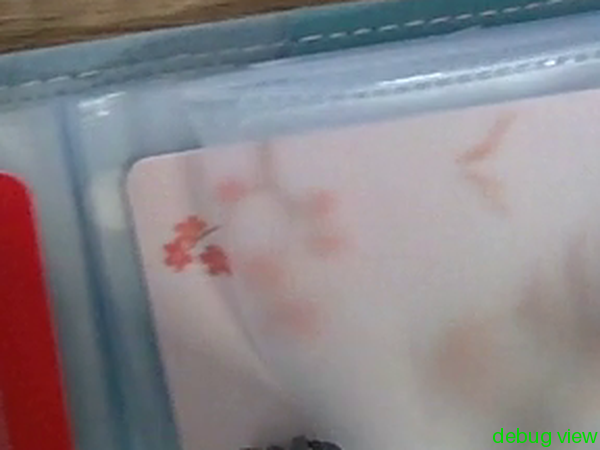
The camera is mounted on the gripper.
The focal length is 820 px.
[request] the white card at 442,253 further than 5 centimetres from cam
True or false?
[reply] true
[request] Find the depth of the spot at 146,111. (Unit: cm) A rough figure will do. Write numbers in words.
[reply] eight centimetres
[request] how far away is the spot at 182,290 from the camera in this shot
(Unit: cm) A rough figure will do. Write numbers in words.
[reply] nine centimetres
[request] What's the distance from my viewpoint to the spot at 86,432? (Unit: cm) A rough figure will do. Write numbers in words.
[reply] nine centimetres
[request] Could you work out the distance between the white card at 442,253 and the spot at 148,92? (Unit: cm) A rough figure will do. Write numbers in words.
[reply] four centimetres
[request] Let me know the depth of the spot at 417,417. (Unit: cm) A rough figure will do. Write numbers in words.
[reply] nine centimetres
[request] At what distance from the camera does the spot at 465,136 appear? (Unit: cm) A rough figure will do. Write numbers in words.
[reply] nine centimetres
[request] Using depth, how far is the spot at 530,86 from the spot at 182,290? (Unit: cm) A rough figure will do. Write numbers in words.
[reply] four centimetres
